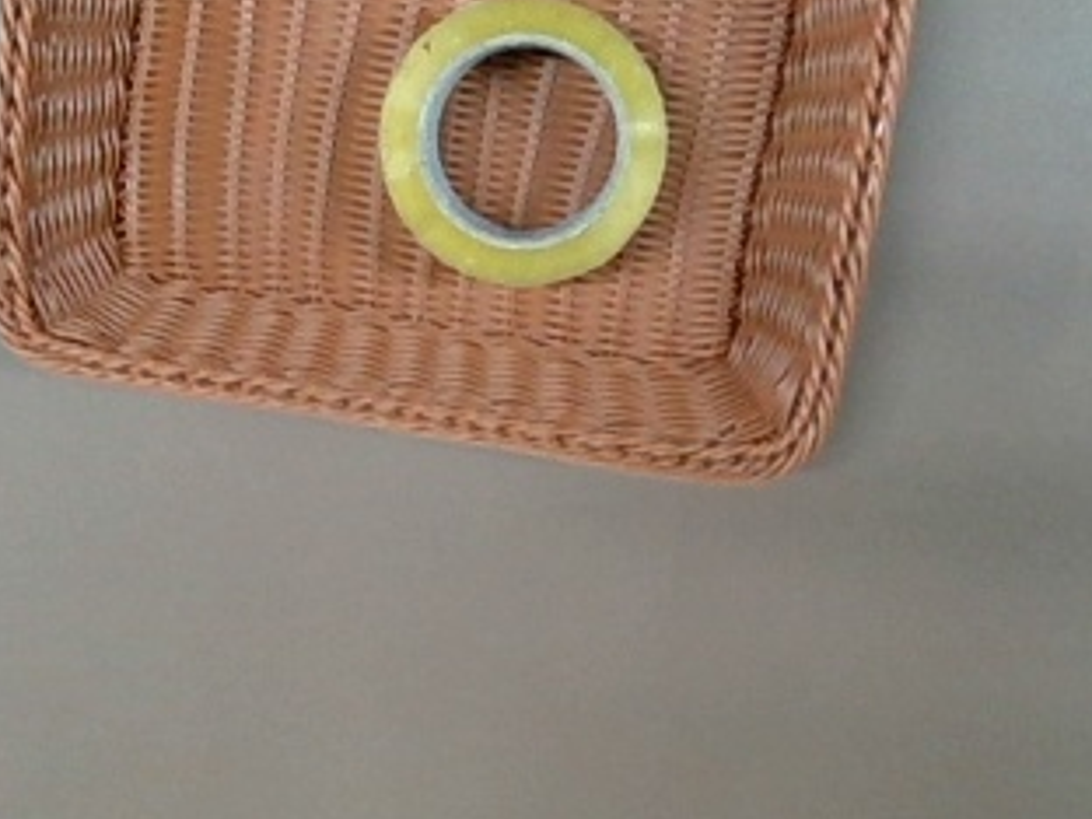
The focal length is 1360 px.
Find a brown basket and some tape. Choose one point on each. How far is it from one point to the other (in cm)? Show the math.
Brown basket: at (75, 64), depth ≈ 55.2 cm
Tape: at (530, 145), depth ≈ 58.0 cm
Offset across the image ≈ 18.8 cm
Depth offset = 58.0 - 55.2 = 2.8 cm
Straight-line distance = √(offset across the image² + depth offset²) = √(18.8² + 2.8²) = 19.0 cm
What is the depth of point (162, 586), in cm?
62.7
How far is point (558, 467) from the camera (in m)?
0.610
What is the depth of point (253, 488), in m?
0.617
